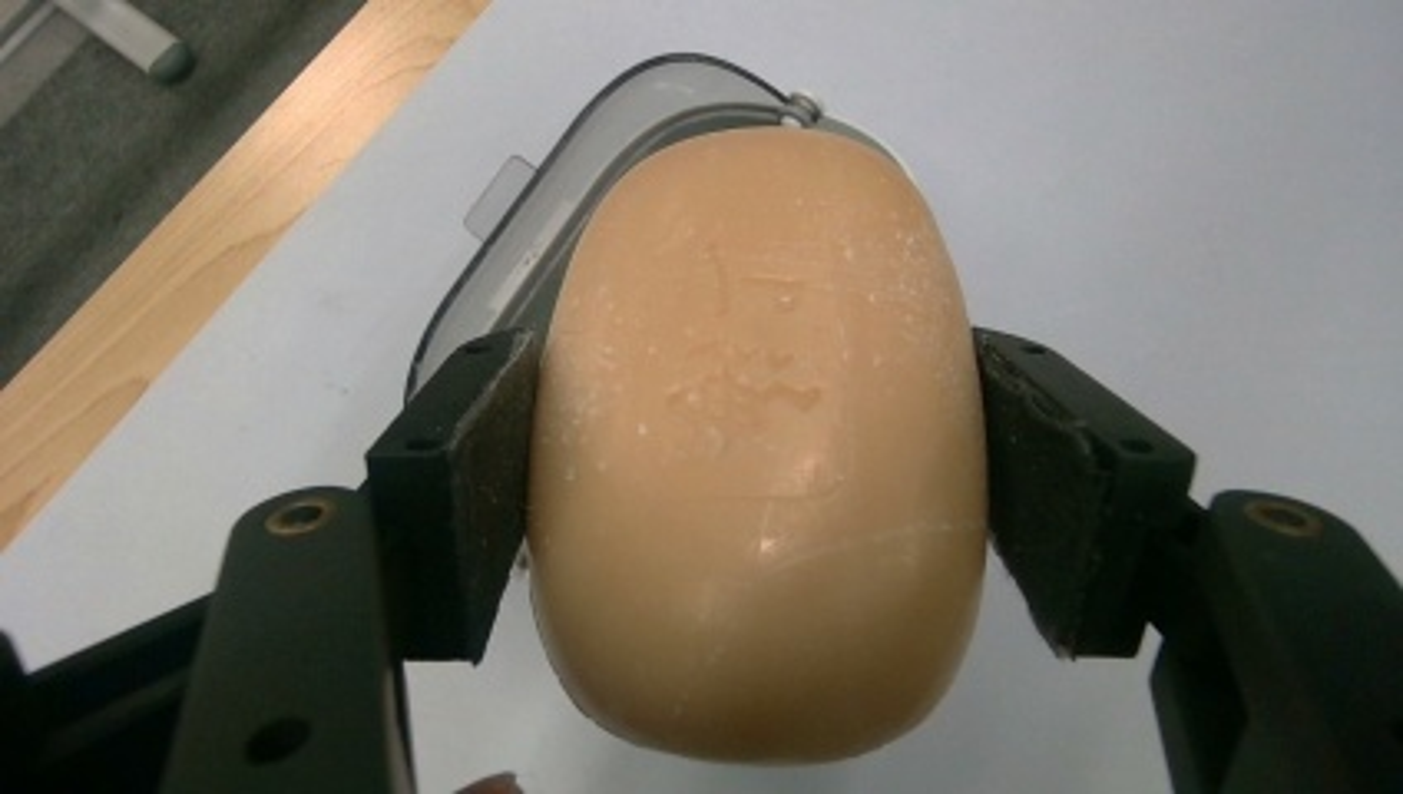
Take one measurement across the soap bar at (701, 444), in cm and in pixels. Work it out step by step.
Real size ≈ 5.7 cm
Edge pixels: (534, 444), (981, 444)
Size in pixels = 981 - 534 = 447 px
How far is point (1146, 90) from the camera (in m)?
0.217
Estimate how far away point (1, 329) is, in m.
0.953
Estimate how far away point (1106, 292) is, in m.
0.202
